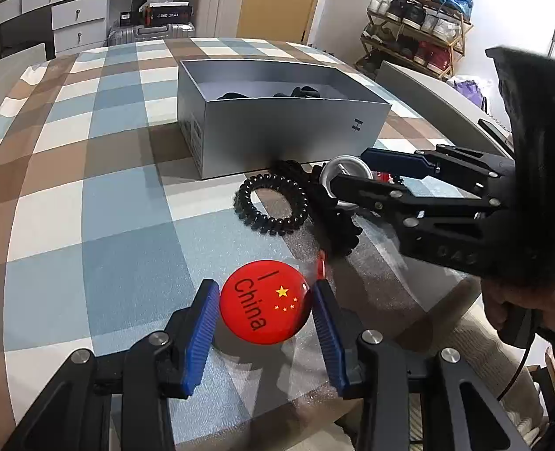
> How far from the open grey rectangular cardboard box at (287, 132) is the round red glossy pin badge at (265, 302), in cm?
approx 13.2 cm
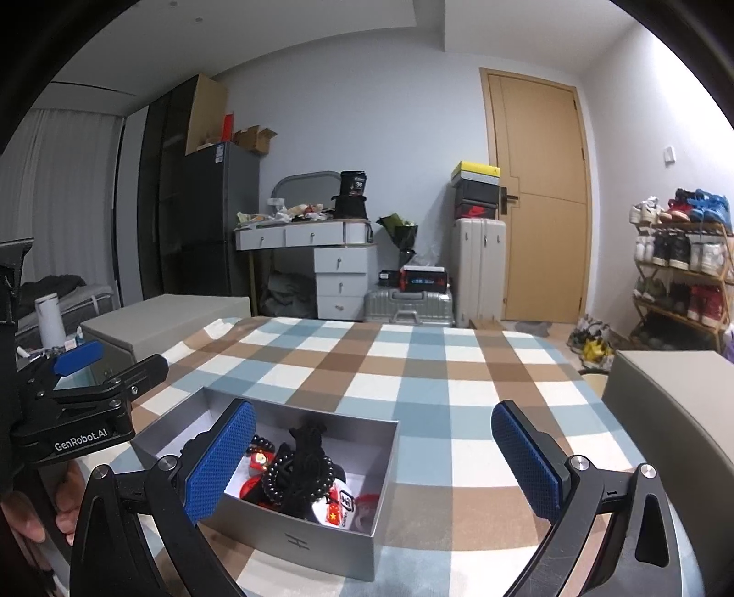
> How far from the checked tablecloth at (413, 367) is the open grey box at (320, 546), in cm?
approx 31.6 cm
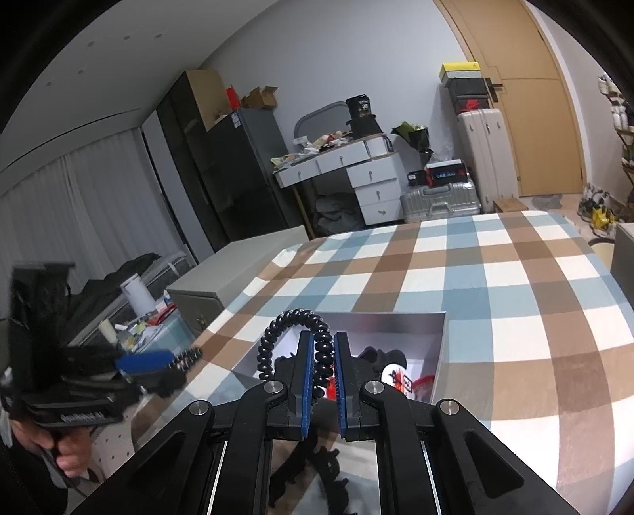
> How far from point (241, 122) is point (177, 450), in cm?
approx 220.4 cm
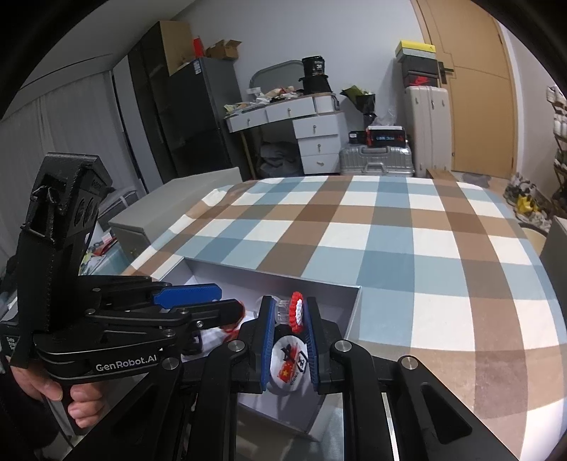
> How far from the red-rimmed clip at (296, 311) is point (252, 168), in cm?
approx 209.9 cm
